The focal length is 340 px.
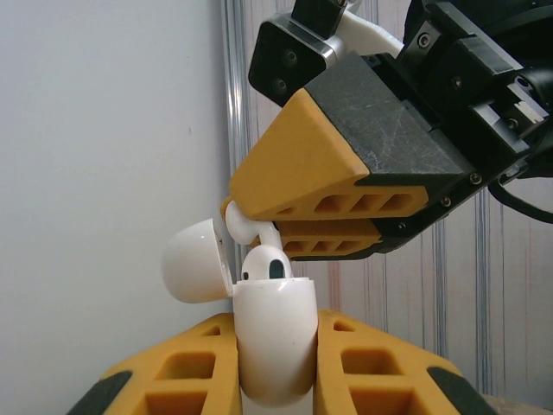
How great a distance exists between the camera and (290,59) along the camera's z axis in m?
0.171

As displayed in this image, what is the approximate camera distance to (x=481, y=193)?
2.031ft

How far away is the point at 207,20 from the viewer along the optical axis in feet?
2.881

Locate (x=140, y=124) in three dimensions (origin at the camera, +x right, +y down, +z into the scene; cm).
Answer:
(-28.3, -17.1, 71.6)

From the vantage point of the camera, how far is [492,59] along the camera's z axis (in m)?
0.113

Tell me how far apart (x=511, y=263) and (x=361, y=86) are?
2.123ft

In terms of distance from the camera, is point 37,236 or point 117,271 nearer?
point 37,236

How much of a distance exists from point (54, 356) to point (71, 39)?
55.9 cm

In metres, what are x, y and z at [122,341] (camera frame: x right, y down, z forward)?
(-0.310, 0.279, 0.687)

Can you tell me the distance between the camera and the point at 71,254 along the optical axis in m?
0.601

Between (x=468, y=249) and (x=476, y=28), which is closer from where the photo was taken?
(x=476, y=28)

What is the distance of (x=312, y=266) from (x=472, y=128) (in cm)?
72.7

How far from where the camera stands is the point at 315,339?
8.1cm

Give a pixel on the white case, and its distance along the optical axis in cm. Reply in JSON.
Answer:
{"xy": [272, 324], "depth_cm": 7.3}

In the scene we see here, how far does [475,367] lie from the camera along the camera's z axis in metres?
0.641

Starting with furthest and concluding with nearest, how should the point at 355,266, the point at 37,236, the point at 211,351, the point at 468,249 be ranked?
1. the point at 355,266
2. the point at 468,249
3. the point at 37,236
4. the point at 211,351

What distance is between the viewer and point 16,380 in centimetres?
53.6

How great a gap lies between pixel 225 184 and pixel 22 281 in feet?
1.706
